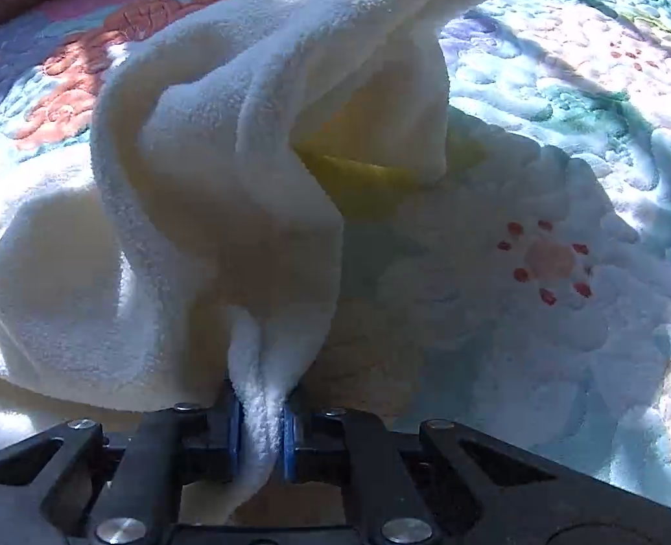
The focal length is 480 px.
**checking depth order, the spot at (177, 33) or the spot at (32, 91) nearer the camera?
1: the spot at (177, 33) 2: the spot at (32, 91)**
1

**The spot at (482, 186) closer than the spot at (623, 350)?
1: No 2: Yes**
1

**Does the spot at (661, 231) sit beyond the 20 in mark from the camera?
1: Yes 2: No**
2

